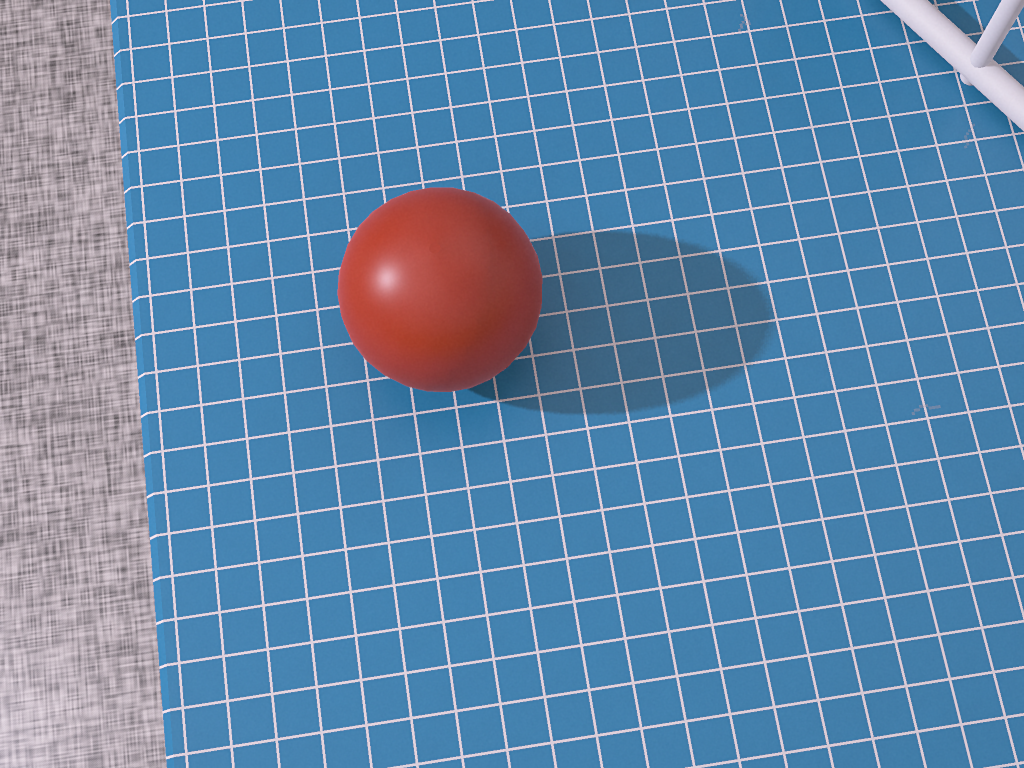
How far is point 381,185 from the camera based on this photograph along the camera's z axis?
1.066 feet

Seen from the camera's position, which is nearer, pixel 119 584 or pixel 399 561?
pixel 399 561

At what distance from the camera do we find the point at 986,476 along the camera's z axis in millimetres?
302

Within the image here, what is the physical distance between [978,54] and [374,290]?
153 mm

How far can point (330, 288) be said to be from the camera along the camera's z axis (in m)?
0.317

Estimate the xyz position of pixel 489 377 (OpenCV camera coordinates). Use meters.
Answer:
(-0.005, -0.001, 0.290)

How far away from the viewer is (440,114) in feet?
1.085

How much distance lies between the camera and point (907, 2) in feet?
1.084

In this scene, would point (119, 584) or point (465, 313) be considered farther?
point (119, 584)

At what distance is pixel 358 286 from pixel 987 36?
15.3 cm

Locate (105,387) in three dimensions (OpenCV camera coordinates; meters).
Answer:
(-0.352, 0.003, 1.213)

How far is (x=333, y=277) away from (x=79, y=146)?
1.051 m

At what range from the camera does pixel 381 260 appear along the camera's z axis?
0.275 m

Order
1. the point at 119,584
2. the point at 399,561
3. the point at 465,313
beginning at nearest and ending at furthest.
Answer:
the point at 465,313
the point at 399,561
the point at 119,584

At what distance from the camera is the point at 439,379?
28.3cm

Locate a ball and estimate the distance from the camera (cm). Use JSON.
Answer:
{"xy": [440, 289], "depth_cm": 27.2}

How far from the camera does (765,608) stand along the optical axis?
0.293m

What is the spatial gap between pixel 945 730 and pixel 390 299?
0.142 m
